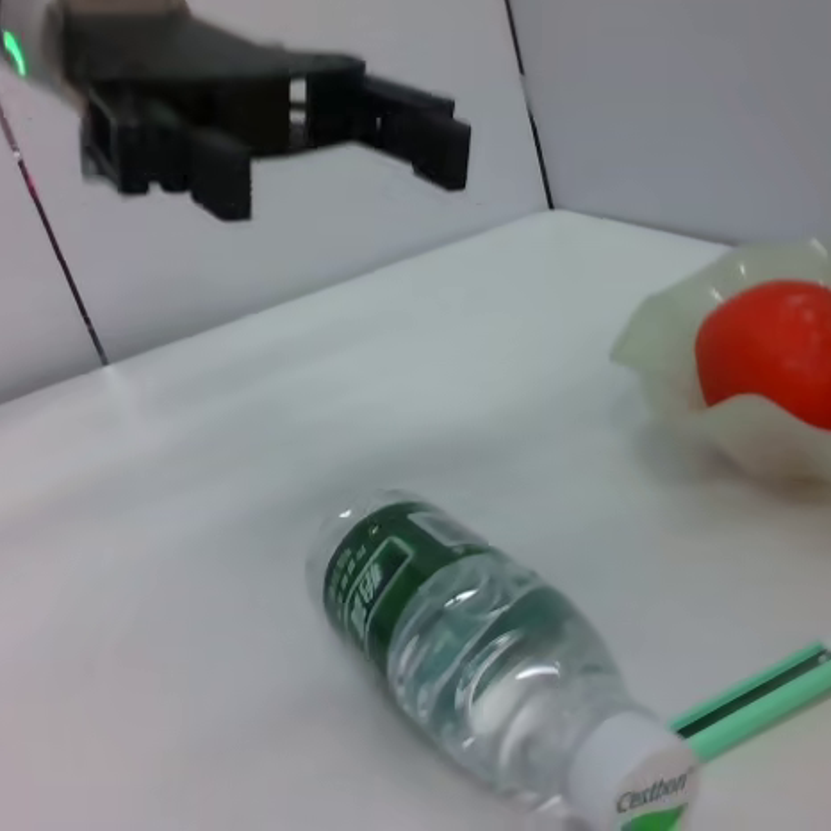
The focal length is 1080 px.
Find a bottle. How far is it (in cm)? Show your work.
Position in the image: (485, 657)
Edges: (434, 742), (571, 605)
Span in the image = √((571 − 434)² + (742 − 605)²) = 194 px
Real span ≈ 5.8 cm
Depth = focal length × real span / span in the image = 1080 × 5.8 / 194 = 32.3 cm
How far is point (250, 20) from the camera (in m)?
0.812
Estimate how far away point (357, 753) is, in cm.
36.0
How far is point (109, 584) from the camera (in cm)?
50.8
